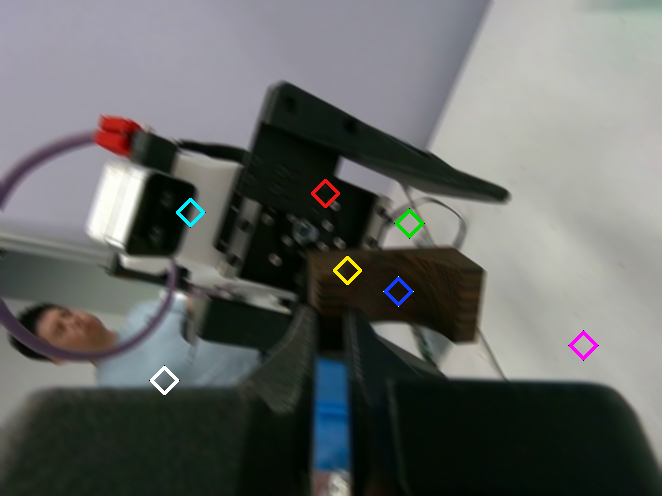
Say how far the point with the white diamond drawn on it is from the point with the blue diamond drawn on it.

Around 39.7 in.

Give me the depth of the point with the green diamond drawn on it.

Estimated at 27.2 in.

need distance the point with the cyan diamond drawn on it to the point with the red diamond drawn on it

The distance is about 2.8 in.

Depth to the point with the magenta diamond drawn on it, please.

12.4 in.

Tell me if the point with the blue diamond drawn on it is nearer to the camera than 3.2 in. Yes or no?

No.

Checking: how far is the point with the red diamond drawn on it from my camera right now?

8.8 in from the camera.

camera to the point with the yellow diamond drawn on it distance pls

5.5 in or so.

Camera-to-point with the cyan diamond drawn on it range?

Approximately 8.1 in.

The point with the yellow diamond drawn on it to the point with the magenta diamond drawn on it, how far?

I get 10.5 in.

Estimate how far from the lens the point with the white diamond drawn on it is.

Depth: 39.4 in.

